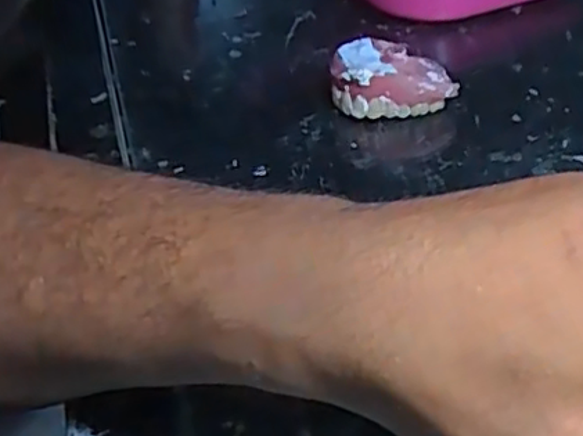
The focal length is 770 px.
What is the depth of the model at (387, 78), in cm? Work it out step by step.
Edge pixels: (330, 84), (459, 84)
Physical size ≈ 6.3 cm
Size in pixels = 459 − 330 = 129 px
Distance from the camera = focal length × physical size / size in pixels = 770 × 6.3 / 129 = 37.6 cm
